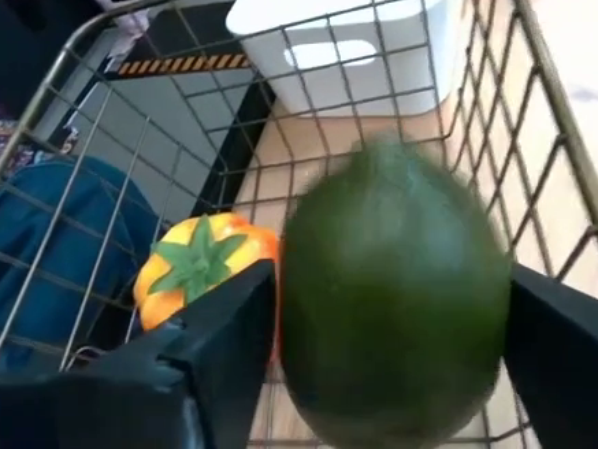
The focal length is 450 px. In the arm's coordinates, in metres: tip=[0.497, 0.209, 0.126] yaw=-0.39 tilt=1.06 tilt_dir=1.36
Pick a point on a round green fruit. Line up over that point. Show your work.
Round green fruit: at (392, 292)
Going straight down, the gripper lands at: (383, 278)
Gap right in the image: about 0.007 m
Gap up in the image: about -0.018 m
Image right, in the arm's axes = (cos(yaw), sin(yaw)) = (cos(-0.39), sin(-0.39)) = (0.925, -0.380)
Image up, in the arm's axes = (-sin(yaw), cos(yaw)) = (0.380, 0.925)
Move = gap right * image right + gap up * image up = 0.007 * (0.925, -0.380) + (-0.018) * (0.380, 0.925) = (0.000, -0.019) m
Target = tip + move = (0.497, 0.209) + (0.000, -0.019) = (0.497, 0.190) m
Length of the move = sqrt(0.000^2 + (-0.019)^2) = 0.019 m
Lined up before moving (within 0.02 m)? 0.019 < 0.02, so yes
